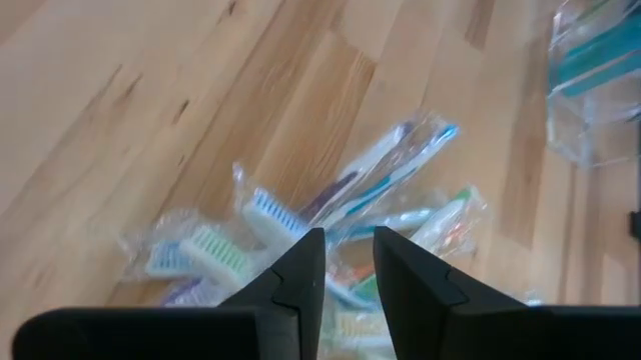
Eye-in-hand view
Q: Depth of pixel [594, 249] from the viewer?
1: 9 centimeters
2: 29 centimeters
3: 53 centimeters
4: 16 centimeters
A: 2: 29 centimeters
Q: Work out whether pixel [358, 44] or pixel [161, 134] is the more distant one.
1: pixel [161, 134]
2: pixel [358, 44]
A: 2: pixel [358, 44]
Q: Tell me the distance from the viewpoint to pixel [229, 213].
1: 32 centimeters
2: 18 centimeters
A: 2: 18 centimeters
Q: Distance of pixel [214, 127] from the lens?
1: 11 centimeters
2: 18 centimeters
A: 2: 18 centimeters
Q: Pixel [331, 83] and pixel [65, 41]: which of them is farther from the lens?
1: pixel [331, 83]
2: pixel [65, 41]
A: 1: pixel [331, 83]
Q: Calculate the distance from pixel [358, 44] to pixel [161, 134].
1: 6 centimeters
2: 24 centimeters
3: 15 centimeters
4: 9 centimeters
A: 3: 15 centimeters
